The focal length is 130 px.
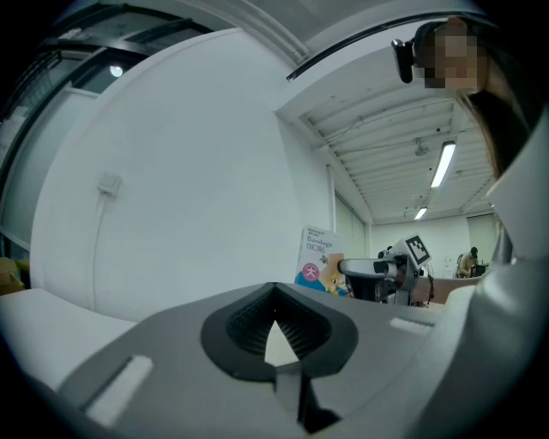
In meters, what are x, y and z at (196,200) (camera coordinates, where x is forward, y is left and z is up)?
(0.572, 0.376, 0.092)

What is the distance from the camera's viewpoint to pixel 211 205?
0.621m

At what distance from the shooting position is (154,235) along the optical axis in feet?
1.404

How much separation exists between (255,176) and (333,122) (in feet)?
4.698

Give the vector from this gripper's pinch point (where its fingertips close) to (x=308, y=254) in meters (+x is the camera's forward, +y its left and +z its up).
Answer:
(0.111, -0.052, -0.009)

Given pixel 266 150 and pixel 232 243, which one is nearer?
pixel 232 243

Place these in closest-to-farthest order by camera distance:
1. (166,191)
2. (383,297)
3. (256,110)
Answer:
(383,297) → (166,191) → (256,110)

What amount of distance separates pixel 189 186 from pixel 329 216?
1.555 metres

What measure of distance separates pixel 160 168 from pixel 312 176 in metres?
1.391

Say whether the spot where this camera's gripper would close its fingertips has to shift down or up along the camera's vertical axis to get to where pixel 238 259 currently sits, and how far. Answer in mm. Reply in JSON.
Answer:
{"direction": "down", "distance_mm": 171}

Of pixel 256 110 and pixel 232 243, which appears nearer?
pixel 232 243

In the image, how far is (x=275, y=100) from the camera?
1.092m

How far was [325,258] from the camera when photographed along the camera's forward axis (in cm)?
22.2

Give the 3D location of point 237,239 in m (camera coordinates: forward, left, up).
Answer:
(0.699, 0.206, -0.115)

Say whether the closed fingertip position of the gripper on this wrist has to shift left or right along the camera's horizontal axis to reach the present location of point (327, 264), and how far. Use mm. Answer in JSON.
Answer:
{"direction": "right", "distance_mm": 87}

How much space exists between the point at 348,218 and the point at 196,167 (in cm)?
303.7

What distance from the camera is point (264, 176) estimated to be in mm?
899

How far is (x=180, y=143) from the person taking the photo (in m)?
0.523

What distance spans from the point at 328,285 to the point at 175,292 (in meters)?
0.620

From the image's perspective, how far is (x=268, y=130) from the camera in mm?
999

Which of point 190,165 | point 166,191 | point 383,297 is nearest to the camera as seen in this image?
point 383,297

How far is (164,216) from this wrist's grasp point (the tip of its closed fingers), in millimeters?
604

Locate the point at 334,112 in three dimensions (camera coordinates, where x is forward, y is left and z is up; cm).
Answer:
(124.3, -74.6, 131.2)

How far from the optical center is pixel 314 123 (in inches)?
56.16

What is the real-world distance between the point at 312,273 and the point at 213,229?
0.554 metres

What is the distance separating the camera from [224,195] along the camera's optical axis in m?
0.677

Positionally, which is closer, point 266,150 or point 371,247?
point 266,150
